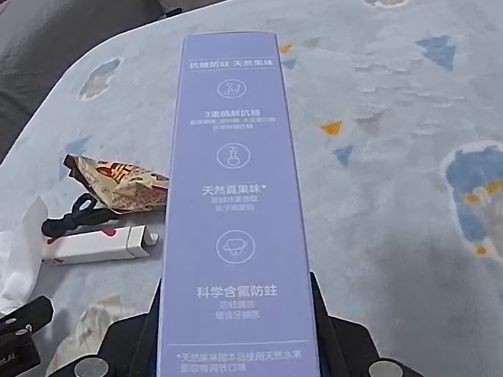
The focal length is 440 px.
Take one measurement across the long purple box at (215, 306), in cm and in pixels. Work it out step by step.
Actual span ≈ 3.0 cm
Edge pixels: (159, 308), (312, 303)
Apparent span = √((312 - 159)² + (308 - 303)²) = 153 px
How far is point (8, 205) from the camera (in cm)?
38.7
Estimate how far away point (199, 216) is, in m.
0.098
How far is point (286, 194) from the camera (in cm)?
10.1
